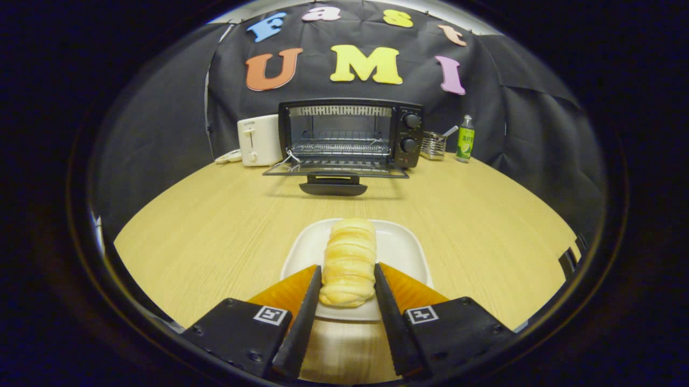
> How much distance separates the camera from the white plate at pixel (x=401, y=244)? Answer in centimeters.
I'd estimate 18.0 cm.
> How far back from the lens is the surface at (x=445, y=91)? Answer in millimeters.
Maybe 600 mm.
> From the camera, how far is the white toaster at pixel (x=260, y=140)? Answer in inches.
Depth: 14.2 in.
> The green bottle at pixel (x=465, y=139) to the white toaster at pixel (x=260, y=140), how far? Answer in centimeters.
My estimate is 63.7 cm.
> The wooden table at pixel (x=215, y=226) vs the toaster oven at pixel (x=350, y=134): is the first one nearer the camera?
Yes.
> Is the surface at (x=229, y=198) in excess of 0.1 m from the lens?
Yes.
